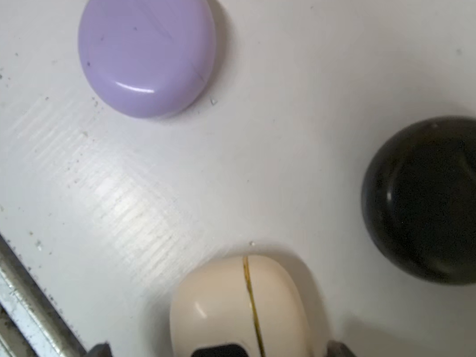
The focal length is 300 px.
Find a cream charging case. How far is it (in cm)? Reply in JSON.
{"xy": [242, 348], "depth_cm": 9.3}
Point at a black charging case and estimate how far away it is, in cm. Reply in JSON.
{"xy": [453, 199], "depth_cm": 8.8}
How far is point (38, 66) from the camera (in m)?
0.126
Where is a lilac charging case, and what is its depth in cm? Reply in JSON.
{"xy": [148, 38], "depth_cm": 9.8}
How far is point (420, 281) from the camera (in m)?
0.106
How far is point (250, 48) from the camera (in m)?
0.115
